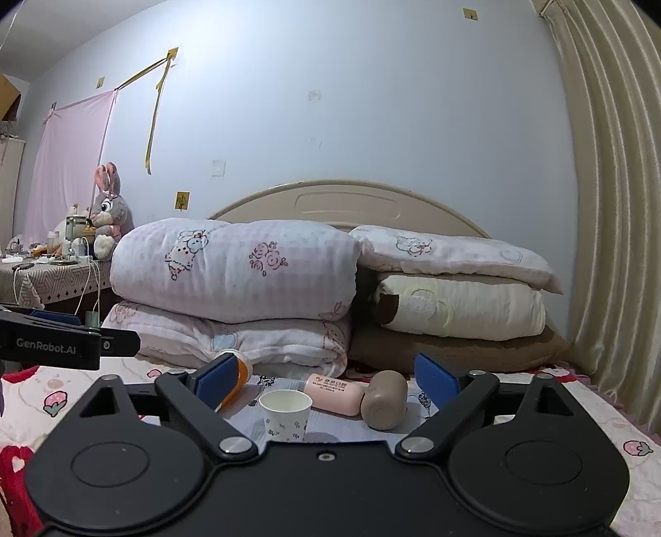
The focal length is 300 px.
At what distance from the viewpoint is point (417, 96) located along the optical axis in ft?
3.600

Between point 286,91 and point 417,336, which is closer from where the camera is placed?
point 417,336

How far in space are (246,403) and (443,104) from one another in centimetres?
131.4

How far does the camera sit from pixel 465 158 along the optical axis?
43.62 inches

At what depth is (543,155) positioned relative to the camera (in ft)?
3.424

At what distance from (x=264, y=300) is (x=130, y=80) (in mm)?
1765

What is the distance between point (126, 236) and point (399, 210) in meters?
0.916

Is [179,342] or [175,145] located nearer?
[179,342]

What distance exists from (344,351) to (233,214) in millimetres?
780

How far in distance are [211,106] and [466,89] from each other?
46.49 inches

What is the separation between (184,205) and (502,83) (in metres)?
1.609

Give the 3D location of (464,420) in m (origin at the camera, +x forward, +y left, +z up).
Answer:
(0.065, -0.034, -0.033)

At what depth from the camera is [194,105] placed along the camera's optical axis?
1236 millimetres

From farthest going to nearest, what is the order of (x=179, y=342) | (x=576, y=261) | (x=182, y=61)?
(x=182, y=61), (x=576, y=261), (x=179, y=342)

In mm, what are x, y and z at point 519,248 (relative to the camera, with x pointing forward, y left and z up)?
(745, -551, 107)

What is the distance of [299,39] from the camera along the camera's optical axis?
3.690ft

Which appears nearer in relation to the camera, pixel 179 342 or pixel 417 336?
pixel 179 342

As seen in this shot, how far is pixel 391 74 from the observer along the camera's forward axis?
3.601ft

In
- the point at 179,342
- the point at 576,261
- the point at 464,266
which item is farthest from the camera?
the point at 576,261

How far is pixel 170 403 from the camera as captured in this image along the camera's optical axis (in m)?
0.072

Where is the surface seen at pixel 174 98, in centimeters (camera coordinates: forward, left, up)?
(124.4, 78.4, 98.2)

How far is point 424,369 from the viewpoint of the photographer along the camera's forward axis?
115 millimetres

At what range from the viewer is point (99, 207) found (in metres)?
1.175
